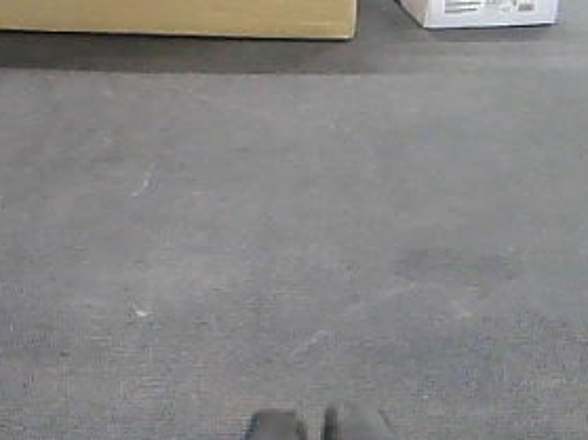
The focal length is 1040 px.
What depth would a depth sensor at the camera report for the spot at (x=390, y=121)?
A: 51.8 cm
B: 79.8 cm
B
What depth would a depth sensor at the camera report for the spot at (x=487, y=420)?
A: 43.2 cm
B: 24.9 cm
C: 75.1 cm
A
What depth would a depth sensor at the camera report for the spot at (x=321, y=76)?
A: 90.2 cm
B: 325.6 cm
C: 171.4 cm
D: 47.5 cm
A
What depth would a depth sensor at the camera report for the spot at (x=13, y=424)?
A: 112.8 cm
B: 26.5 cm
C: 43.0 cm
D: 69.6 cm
C
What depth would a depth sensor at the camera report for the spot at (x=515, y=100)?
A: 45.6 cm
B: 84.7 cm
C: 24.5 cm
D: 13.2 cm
B
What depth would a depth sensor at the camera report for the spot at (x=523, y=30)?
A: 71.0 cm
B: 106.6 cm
B
